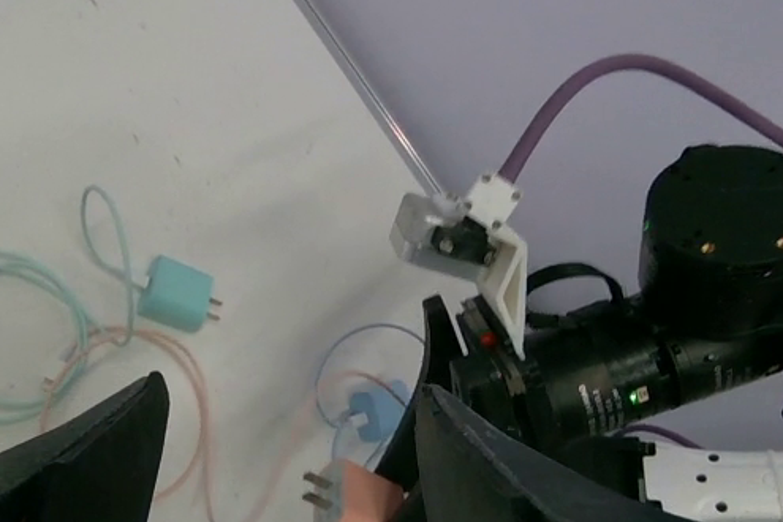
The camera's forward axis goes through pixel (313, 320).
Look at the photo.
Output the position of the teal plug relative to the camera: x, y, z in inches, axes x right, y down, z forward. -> (-3.7, -0.5, 16.9)
